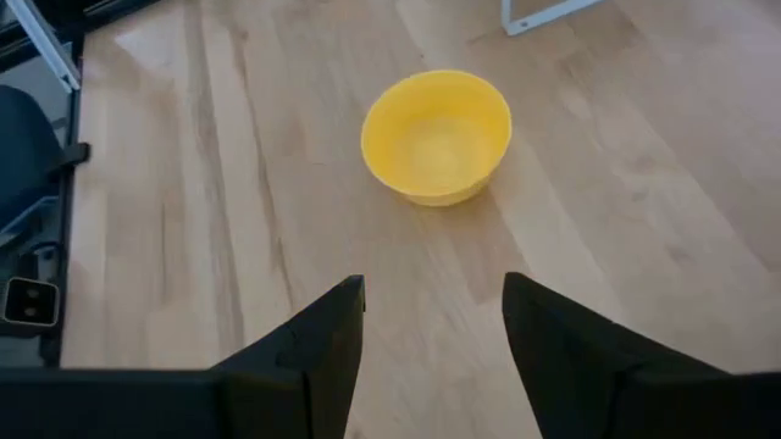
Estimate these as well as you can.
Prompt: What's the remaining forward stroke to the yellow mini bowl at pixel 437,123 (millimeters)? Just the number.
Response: 277

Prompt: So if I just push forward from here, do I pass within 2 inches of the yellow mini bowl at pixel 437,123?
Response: yes

